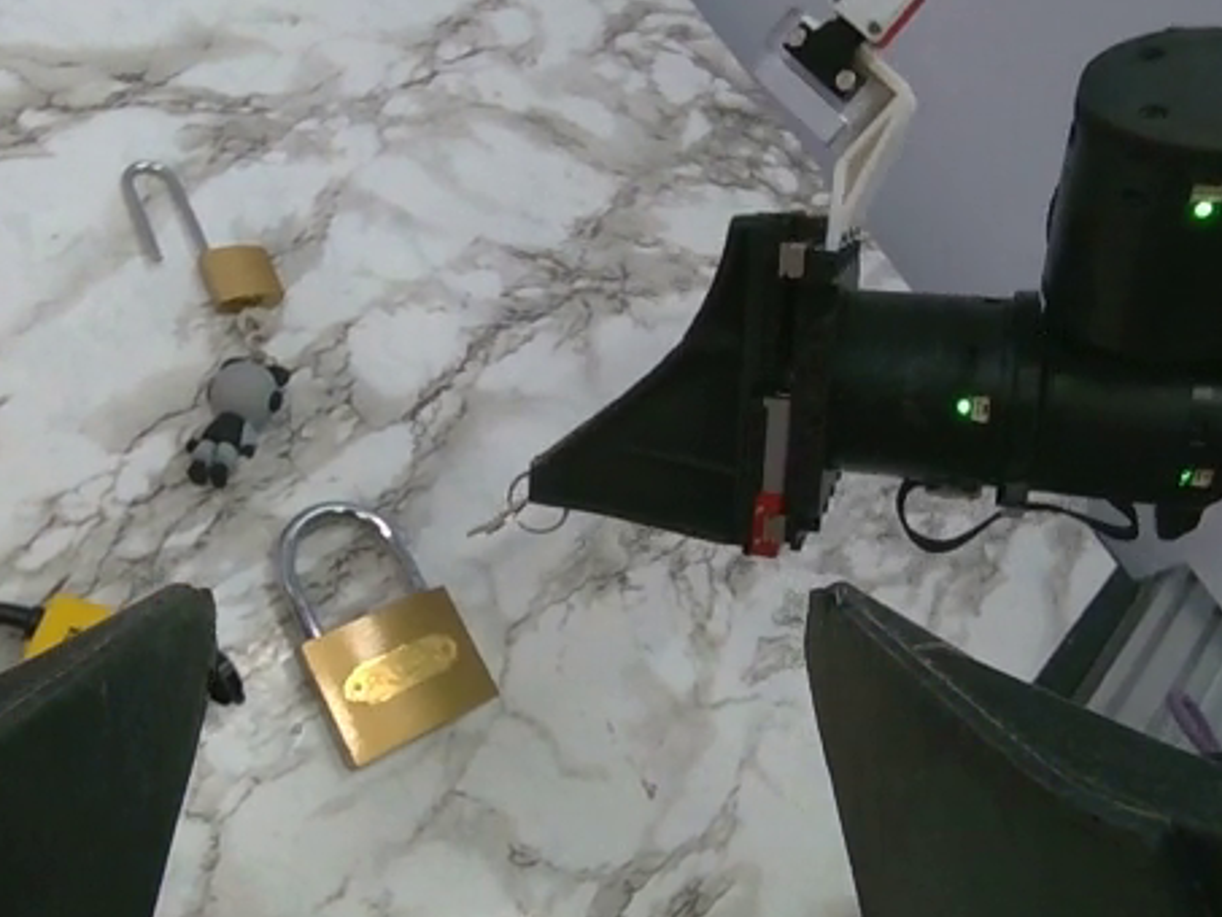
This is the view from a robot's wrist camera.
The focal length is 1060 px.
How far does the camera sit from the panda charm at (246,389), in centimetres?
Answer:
41.7 centimetres.
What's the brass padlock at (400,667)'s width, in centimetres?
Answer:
5.8 centimetres.
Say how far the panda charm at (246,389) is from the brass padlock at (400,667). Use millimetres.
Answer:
125 millimetres.
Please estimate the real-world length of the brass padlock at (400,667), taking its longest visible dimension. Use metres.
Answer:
0.102 metres.
